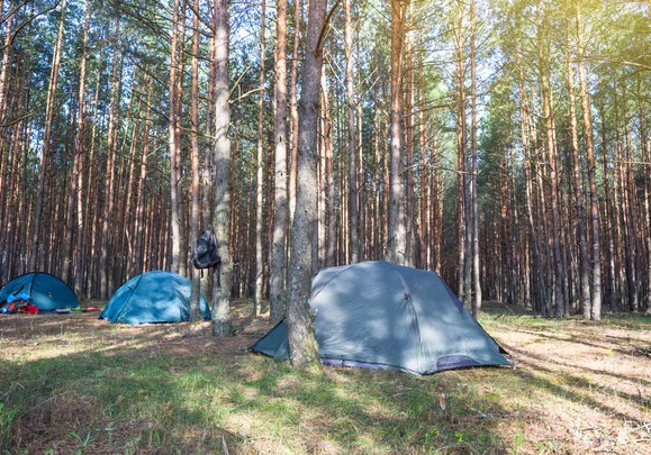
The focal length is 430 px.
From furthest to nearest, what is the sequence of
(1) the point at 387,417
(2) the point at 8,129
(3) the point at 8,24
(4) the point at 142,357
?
(2) the point at 8,129, (3) the point at 8,24, (4) the point at 142,357, (1) the point at 387,417

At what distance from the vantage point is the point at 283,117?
10.8m

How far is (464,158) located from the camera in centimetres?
1446

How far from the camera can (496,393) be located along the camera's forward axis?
5.05 meters

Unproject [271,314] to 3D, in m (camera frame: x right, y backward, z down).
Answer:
(-1.43, -11.45, 2.30)

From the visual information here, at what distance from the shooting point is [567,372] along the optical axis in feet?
21.4

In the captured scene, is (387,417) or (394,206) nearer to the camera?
(387,417)

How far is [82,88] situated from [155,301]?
1046cm

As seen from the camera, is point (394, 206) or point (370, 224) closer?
point (394, 206)

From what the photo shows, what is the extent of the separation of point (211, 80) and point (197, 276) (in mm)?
6507

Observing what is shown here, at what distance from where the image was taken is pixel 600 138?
70.1ft

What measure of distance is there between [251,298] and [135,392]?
24.0 meters

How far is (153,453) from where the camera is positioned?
10.4 ft

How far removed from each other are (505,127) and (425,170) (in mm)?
4741

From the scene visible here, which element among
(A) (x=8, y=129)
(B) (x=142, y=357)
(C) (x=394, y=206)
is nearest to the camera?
(B) (x=142, y=357)

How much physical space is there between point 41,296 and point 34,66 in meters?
10.5

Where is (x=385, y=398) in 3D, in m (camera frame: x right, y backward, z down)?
(0.66, -4.79, 1.90)

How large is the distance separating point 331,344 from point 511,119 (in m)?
16.3

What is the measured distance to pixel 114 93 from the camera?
19.7 meters

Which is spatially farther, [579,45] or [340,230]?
[340,230]

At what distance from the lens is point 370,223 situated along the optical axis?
27.8 m

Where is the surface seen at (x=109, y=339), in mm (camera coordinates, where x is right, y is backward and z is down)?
(-4191, -8356, 2182)

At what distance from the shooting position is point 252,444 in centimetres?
339
